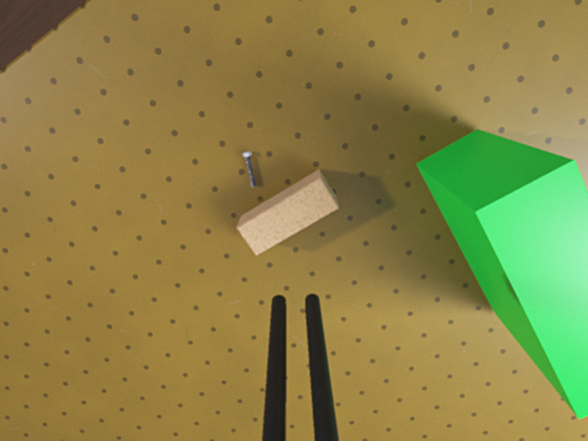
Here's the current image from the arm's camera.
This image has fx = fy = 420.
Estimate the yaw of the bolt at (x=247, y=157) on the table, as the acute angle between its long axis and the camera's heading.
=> approx. 14°
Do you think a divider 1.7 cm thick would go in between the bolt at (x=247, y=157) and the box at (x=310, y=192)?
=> no
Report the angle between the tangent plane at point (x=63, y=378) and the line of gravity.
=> approx. 90°
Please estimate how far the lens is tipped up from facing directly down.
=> approx. 19°
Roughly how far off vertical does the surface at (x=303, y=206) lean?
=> approx. 90°
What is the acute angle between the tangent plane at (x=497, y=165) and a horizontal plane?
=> approx. 90°
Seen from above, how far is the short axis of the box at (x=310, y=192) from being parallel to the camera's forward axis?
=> approx. 32°
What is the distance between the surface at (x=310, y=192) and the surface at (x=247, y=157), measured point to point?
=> approx. 4.6 cm
